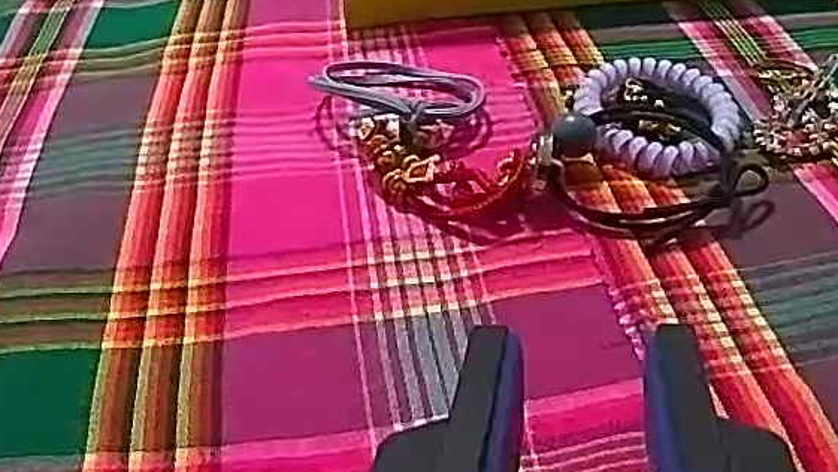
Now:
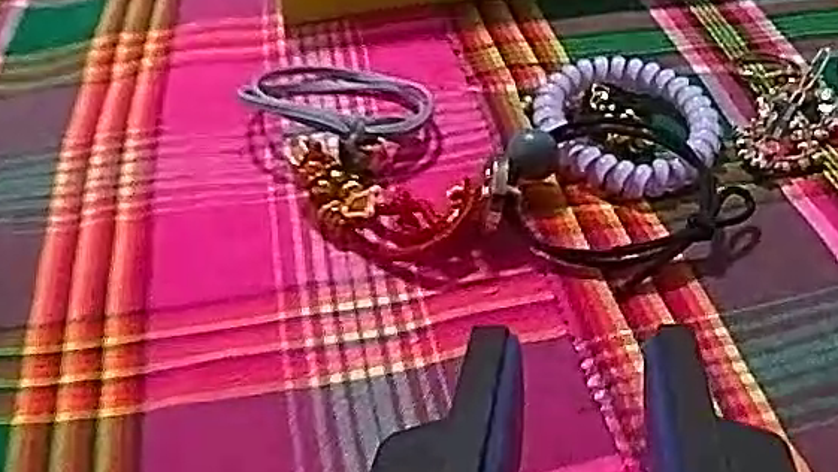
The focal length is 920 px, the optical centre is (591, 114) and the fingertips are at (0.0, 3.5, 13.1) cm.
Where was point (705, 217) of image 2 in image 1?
[725, 190]
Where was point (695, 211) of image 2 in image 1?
[716, 186]
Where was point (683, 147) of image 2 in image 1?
[707, 133]
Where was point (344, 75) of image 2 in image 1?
[402, 70]
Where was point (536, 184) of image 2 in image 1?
[575, 162]
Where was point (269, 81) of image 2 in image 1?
[335, 72]
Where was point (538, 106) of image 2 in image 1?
[577, 98]
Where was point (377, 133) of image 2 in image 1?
[435, 115]
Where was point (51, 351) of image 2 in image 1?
[137, 290]
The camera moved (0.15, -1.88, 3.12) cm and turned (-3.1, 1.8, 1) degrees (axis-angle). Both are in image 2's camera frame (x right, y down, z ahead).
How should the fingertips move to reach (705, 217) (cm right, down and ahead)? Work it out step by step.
Match in image 1: (725, 190)
Lens distortion: small
With the camera's turn undone = (725, 190) rotated by (3.1, -1.8, -1) degrees = (696, 138)
Shift in y = 138 - 217 = -79 px
Pixels from centre = 138 - 114 = 24 px
Depth = (focal length * move down - pixels from centre * move ahead) / shift = (920 * (-1.88) - 24 * 3.12) / (-79) = (-1729.6 - 74.88) / (-79) = -1804.48 / (-79) = 22.8 cm
Right of the camera = (x - centre x) * depth / focal length = (705 - 591) * 22.8 / 920 = 2.8 cm
Down from the camera = (y - centre y) * depth / focal length = (217 - 114) * 22.8 / 920 = 2.6 cm
Offset = (right, down, depth) - fingertips = (2.8, 2.6, 22.8) - (0.0, 3.5, 13.1) = (2.8, -0.9, 9.7) cm
Is that point where the fingertips would close? no
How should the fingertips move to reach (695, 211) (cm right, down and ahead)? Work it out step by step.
Match in image 1: (716, 186)
Lens distortion: small
With the camera's turn undone = (716, 186) rotated by (3.1, -1.8, -1) degrees = (687, 134)
Shift in y = 134 - 211 = -77 px
Pixels from centre = 134 - 114 = 20 px
Depth = (focal length * move down - pixels from centre * move ahead) / shift = (920 * (-1.88) - 20 * 3.12) / (-77) = (-1729.6 - 62.4) / (-77) = -1792 / (-77) = 23.3 cm
Right of the camera = (x - centre x) * depth / focal length = (695 - 591) * 23.3 / 920 = 2.6 cm
Down from the camera = (y - centre y) * depth / focal length = (211 - 114) * 23.3 / 920 = 2.5 cm
Offset = (right, down, depth) - fingertips = (2.6, 2.5, 23.3) - (0.0, 3.5, 13.1) = (2.6, -1.0, 10.2) cm
Is that point where the fingertips would close? no
